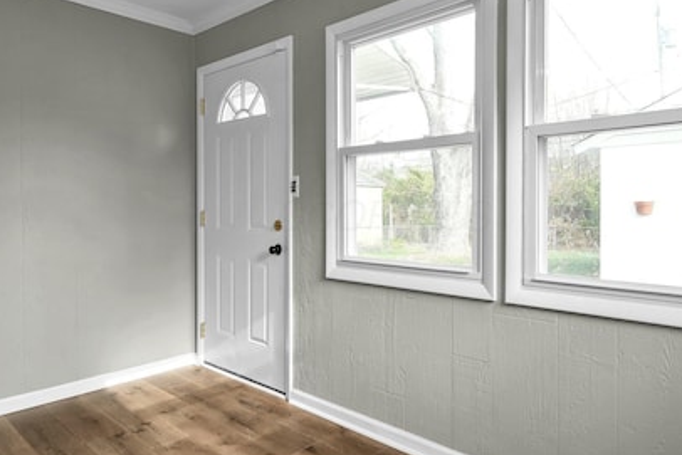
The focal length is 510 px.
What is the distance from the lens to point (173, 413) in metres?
3.08

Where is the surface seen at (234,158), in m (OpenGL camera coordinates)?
(-0.72, 0.48, -3.57)

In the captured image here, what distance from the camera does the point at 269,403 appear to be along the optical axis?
3168 millimetres

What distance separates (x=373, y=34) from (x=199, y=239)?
2.08 meters

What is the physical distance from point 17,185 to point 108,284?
811mm

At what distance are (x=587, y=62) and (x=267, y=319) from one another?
93.9 inches

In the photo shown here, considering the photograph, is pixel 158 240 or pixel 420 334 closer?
pixel 420 334

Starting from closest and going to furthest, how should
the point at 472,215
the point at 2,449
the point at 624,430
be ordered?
the point at 624,430
the point at 472,215
the point at 2,449

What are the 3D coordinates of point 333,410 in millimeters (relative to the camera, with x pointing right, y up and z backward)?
(-32, -1021, -2874)

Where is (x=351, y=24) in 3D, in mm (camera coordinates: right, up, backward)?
(66, 1091, -2686)

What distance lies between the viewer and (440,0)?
2282 millimetres

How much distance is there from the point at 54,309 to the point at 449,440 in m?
2.52

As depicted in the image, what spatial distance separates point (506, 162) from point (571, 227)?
374 millimetres

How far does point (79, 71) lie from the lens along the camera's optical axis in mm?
3365

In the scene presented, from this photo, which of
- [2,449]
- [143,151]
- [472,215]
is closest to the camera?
[472,215]

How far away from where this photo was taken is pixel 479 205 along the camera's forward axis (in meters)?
2.18

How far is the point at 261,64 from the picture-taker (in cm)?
333

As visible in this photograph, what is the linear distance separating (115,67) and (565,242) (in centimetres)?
308

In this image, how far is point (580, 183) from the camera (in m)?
1.92

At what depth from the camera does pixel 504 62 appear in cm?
206

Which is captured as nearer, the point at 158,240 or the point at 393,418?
the point at 393,418

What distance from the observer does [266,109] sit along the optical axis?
3.31m

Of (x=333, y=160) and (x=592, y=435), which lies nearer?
(x=592, y=435)
